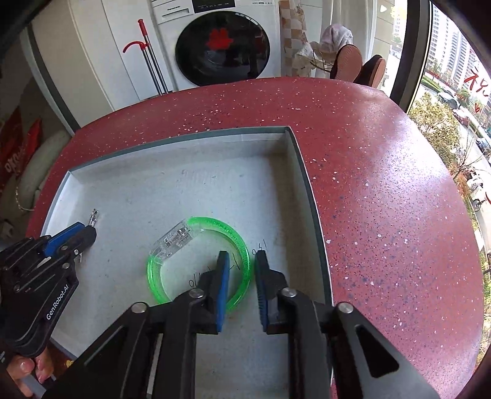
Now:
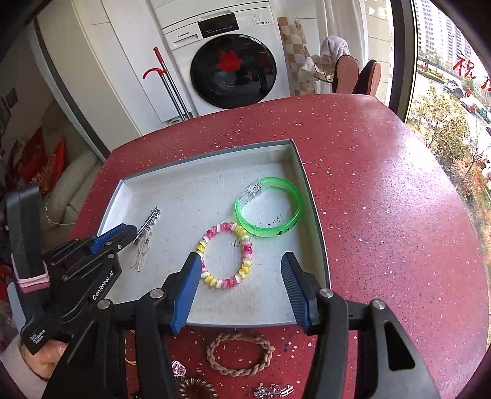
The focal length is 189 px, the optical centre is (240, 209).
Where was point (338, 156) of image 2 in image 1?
[347, 157]
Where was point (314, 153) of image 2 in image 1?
[315, 149]
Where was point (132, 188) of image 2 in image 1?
[81, 181]
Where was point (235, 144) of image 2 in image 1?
[209, 127]
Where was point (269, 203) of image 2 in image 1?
[248, 219]
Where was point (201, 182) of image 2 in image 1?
[157, 178]
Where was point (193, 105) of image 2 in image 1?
[175, 84]
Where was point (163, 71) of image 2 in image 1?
[145, 45]
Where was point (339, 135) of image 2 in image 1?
[347, 129]
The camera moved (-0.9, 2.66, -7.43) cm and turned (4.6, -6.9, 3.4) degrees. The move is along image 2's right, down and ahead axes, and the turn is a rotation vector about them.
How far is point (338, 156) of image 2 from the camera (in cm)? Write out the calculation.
Match in image 1: (347, 157)
Lens distortion: too large to triangulate
Depth ≈ 24.0 cm
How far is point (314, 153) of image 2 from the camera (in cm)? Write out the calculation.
Match in image 1: (315, 149)
Lens distortion: too large to triangulate
Depth ≈ 25.4 cm
